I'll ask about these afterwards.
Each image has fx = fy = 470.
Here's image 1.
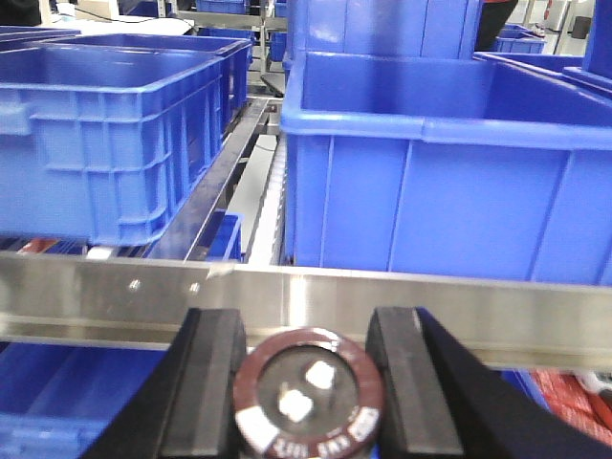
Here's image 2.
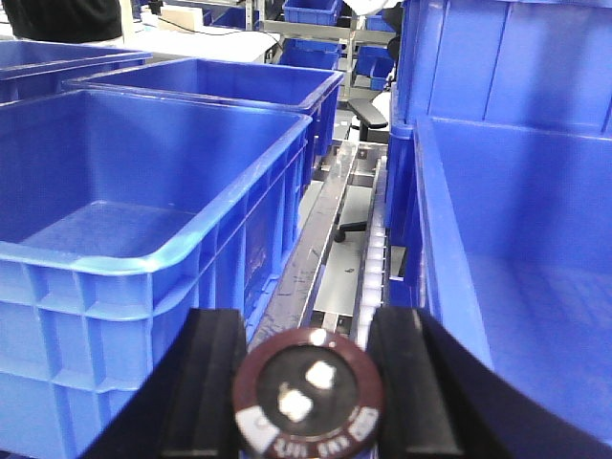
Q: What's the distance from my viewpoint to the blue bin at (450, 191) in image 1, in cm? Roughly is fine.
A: That's 41 cm.
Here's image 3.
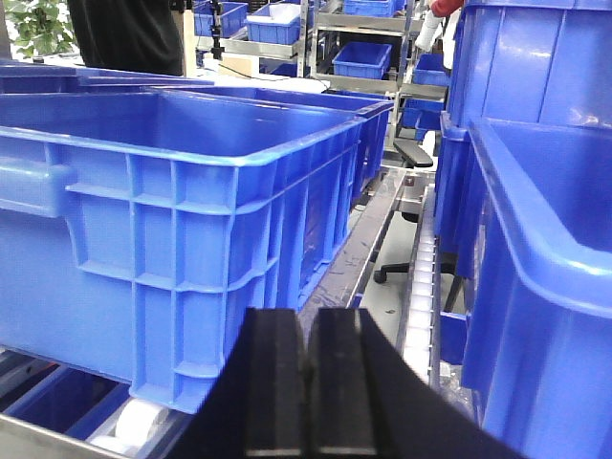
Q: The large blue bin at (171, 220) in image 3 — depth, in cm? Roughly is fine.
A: Estimated at 25 cm.
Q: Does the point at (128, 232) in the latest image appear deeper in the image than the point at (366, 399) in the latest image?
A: yes
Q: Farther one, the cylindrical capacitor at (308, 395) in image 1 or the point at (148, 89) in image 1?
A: Looks like the point at (148, 89) in image 1.
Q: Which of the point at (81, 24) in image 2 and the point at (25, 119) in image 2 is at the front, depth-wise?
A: I'd say the point at (25, 119) in image 2.
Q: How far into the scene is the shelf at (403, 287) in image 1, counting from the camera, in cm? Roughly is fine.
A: The shelf at (403, 287) in image 1 sits about 46 cm away.
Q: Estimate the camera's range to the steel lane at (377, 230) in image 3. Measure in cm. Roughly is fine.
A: That's 60 cm.
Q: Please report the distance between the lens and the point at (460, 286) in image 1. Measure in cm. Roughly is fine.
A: Depth: 47 cm.
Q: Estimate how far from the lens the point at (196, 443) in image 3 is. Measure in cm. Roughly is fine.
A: The depth is 7 cm.
